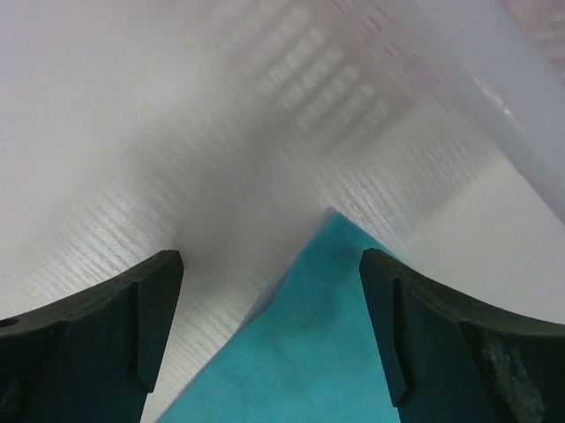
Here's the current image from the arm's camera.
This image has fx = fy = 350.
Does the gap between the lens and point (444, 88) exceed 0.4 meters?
no

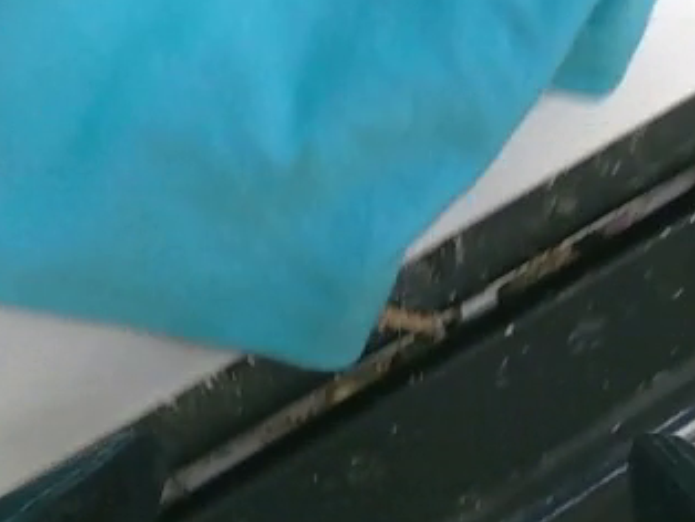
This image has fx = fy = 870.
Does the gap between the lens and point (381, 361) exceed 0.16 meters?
yes

